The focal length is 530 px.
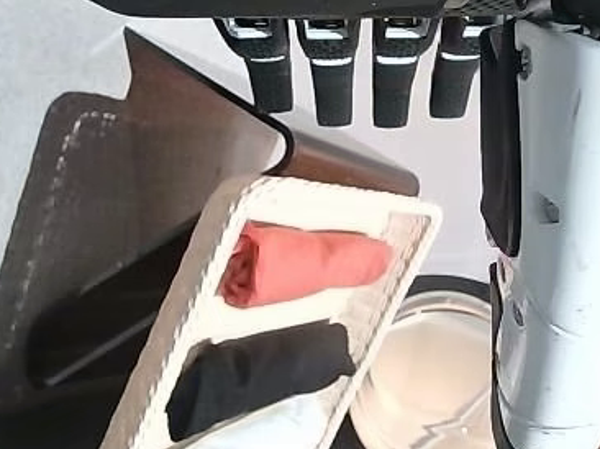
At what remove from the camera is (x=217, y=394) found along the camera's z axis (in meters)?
0.538

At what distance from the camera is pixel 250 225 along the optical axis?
470 mm

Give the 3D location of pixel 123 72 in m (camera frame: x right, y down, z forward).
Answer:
(-0.230, -0.201, 0.717)

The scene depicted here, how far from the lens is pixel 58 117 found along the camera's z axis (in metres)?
0.676

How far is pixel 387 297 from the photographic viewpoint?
69.3 cm

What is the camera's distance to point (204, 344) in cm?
53.8

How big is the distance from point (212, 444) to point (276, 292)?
0.542ft

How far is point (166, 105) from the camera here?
2.502ft

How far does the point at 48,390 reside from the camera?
0.676 meters

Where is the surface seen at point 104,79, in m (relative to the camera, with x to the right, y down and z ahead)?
(-0.249, -0.188, 0.702)

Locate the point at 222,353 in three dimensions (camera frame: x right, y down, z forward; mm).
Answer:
(-73, 122, 552)

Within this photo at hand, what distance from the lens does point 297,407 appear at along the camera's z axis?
659 mm

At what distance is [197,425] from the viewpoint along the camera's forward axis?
533 mm
